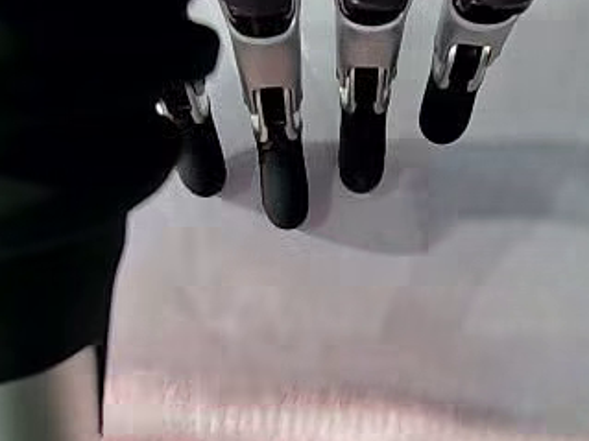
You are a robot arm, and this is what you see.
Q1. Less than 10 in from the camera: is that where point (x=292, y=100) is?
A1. yes

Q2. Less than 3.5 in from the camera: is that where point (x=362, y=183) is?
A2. no

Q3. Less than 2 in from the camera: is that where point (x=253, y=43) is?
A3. no

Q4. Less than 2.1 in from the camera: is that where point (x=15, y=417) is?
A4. no

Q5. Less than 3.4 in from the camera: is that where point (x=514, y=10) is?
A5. no

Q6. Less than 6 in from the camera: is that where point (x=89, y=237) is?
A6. yes

